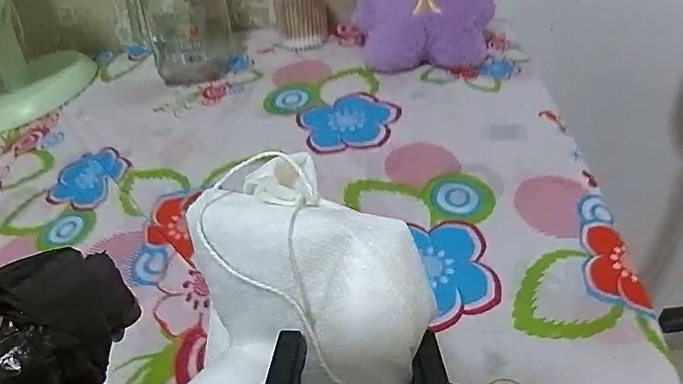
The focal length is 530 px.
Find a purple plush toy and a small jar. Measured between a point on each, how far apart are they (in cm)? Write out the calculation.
Purple plush toy: pixel (424, 5), depth ≈ 46.3 cm
Small jar: pixel (299, 5), depth ≈ 52.5 cm
Gap across the image ≈ 12.5 cm
Depth gap = 52.5 - 46.3 = 6.2 cm
Distance = √(gap across the image² + depth gap²) = √(12.5² + 6.2²) = 14.0 cm
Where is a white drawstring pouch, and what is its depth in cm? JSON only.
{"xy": [285, 259], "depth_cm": 11.9}
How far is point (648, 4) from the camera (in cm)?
58.1
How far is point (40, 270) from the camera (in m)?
0.105
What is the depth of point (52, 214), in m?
0.373
